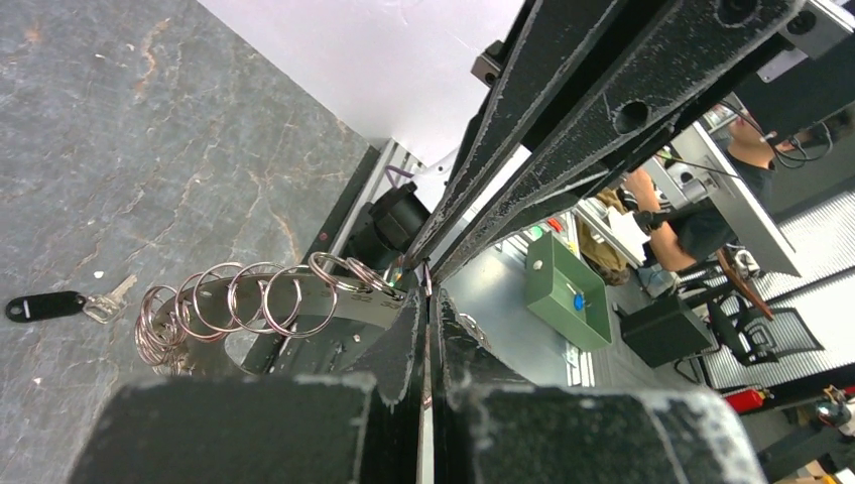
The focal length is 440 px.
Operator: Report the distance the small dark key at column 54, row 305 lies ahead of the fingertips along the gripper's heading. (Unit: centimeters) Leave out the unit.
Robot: 10.6
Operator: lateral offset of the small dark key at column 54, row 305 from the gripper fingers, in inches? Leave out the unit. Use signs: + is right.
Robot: -12.1
